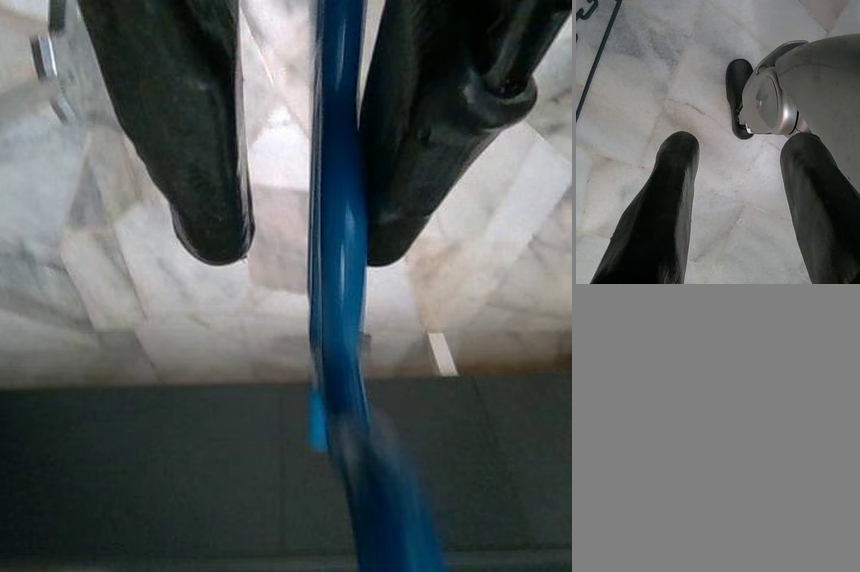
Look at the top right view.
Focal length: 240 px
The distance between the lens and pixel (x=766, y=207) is 67.0 centimetres.
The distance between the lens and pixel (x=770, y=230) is 69.5 centimetres.
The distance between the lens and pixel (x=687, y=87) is 56.8 centimetres.
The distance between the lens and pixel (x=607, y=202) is 64.5 centimetres.
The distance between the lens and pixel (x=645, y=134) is 59.6 centimetres.
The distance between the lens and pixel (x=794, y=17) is 52.9 centimetres.
